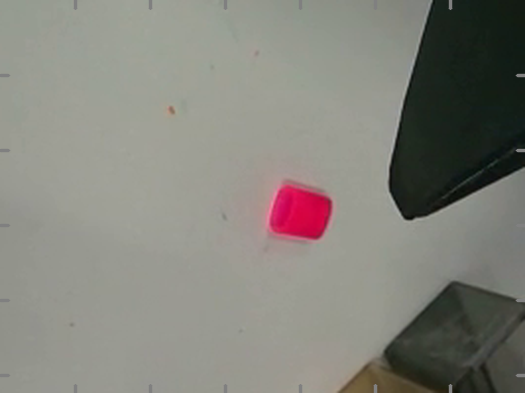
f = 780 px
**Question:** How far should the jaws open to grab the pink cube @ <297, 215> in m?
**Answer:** Approximately 0.033 metres.

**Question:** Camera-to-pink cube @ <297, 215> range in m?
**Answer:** Approximately 0.419 metres.

